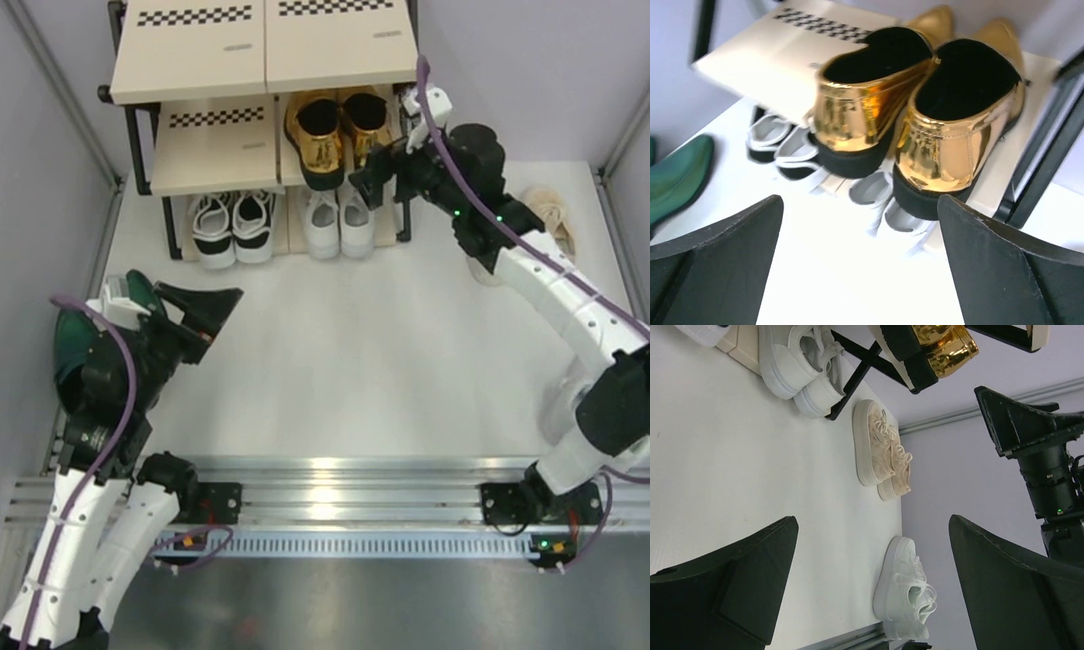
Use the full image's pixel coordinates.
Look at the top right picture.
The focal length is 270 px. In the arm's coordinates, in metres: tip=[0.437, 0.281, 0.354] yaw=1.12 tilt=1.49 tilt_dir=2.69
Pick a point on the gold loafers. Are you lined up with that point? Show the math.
Gold loafers: pixel (935, 152)
Spot straight below the gripper: (876, 297)
Error right in the picture ≈ 0.052 m
Error up in the picture ≈ 0.049 m
Picture right, in the arm's axes = (cos(yaw), sin(yaw)) = (cos(1.12), sin(1.12)) = (0.436, 0.900)
Picture up, in the arm's axes = (-sin(yaw), cos(yaw)) = (-0.900, 0.436)
Move = error right × picture right + error up × picture up = 0.052 × (0.436, 0.900) + 0.049 × (-0.900, 0.436) = (-0.021, 0.068) m
Target = tip + move = (0.437, 0.281) + (-0.021, 0.068) = (0.416, 0.349) m
Length of the move = √((-0.021)² + 0.068²) = 0.071 m
Lined up (within 0.02 m)? 0.071 ≥ 0.02, so no
